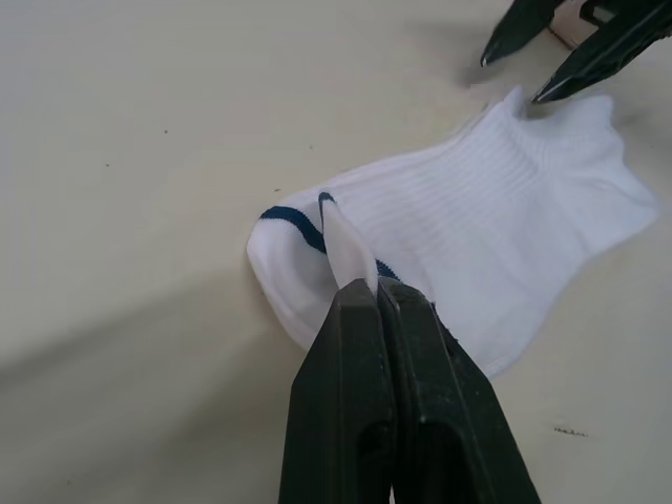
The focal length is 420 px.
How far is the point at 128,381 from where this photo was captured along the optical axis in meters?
0.10

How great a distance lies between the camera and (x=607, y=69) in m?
0.20

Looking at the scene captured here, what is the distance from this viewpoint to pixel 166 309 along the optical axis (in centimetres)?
11.6

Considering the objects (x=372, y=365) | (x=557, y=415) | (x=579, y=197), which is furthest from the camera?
(x=579, y=197)

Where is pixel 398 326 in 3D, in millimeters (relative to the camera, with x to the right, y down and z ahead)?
(10, 13, 70)

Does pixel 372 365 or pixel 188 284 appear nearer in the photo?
pixel 372 365

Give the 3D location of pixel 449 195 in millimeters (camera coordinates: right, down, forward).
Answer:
(47, -23, 176)

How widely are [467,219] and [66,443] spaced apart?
0.494 feet

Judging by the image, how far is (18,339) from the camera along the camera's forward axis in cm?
10.1

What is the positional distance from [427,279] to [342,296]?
2.92 inches

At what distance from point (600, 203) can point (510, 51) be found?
9.2cm

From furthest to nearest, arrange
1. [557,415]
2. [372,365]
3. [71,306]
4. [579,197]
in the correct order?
1. [579,197]
2. [557,415]
3. [71,306]
4. [372,365]

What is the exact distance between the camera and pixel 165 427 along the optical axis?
0.334ft

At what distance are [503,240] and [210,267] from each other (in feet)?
0.39

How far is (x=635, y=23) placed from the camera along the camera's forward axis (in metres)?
0.19

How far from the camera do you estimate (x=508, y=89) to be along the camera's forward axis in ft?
0.82

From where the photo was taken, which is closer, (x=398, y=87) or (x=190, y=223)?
(x=190, y=223)

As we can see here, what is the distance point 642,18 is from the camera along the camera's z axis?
0.19 m

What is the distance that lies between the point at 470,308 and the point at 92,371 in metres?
0.12

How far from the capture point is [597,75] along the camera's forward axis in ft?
0.67

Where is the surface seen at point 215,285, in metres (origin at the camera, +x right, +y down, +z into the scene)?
(-0.036, 0.010, 0.124)
